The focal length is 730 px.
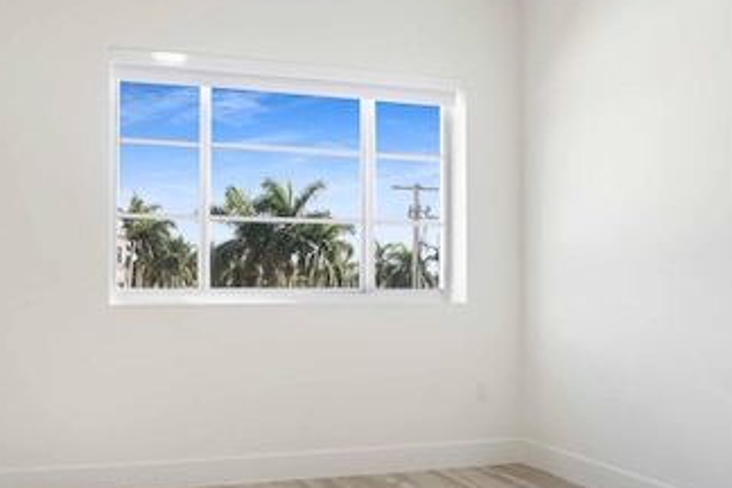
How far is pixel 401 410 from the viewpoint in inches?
158

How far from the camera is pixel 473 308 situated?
4.21 m

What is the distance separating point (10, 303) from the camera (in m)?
3.19

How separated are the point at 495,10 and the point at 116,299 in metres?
2.68

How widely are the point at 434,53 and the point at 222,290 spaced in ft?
5.79

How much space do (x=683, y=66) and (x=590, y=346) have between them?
4.47ft

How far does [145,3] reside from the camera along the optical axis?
3524mm

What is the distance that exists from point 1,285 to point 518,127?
2942 mm

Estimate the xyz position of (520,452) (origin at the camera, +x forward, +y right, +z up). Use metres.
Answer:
(4.25, 0.85, -1.19)

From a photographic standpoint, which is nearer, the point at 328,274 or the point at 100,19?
the point at 100,19

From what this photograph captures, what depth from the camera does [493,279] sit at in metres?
4.29

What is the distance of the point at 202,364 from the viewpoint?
3556mm

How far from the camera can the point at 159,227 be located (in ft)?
12.0

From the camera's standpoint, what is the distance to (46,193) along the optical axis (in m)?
3.28

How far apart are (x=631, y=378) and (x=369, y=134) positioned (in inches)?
71.3

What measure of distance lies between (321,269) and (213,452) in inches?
45.0

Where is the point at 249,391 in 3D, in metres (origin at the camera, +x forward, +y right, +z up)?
(3.65, -0.60, -0.76)

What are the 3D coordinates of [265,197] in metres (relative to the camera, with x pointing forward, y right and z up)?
(3.90, -0.55, 0.25)

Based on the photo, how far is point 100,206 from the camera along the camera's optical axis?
337 centimetres

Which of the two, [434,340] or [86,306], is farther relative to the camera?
[434,340]

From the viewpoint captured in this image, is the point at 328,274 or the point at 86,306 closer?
the point at 86,306
